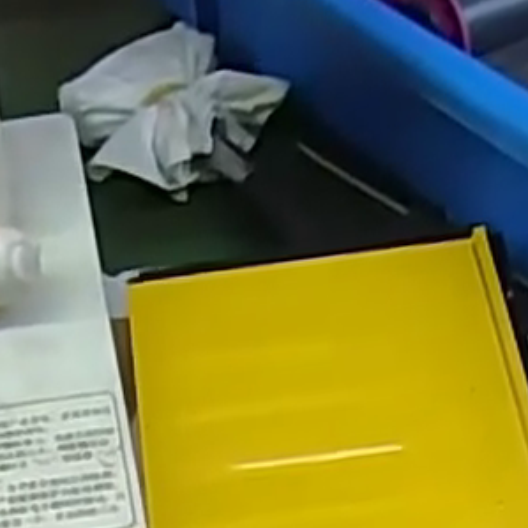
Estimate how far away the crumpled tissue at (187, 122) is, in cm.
50.1
